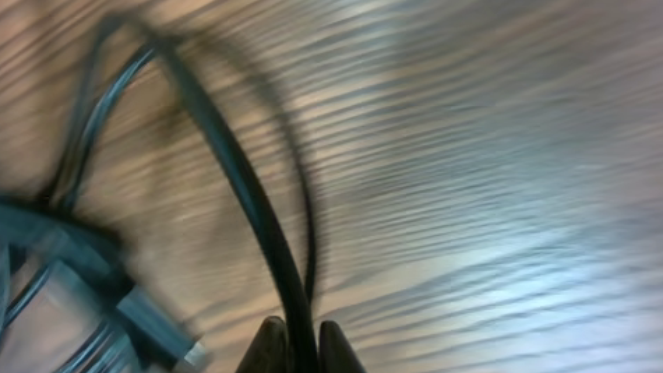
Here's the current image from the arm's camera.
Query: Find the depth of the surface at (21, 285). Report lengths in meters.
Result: 0.265 m
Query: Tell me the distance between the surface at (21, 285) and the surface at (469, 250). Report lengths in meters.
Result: 0.259 m
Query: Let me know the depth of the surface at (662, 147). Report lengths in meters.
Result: 0.138 m
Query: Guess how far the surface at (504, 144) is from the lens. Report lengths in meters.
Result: 0.150 m
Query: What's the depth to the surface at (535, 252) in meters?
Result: 0.165 m
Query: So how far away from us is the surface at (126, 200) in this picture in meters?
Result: 0.209 m
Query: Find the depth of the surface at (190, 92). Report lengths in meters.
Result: 0.174 m
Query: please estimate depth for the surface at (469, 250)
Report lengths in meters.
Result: 0.172 m
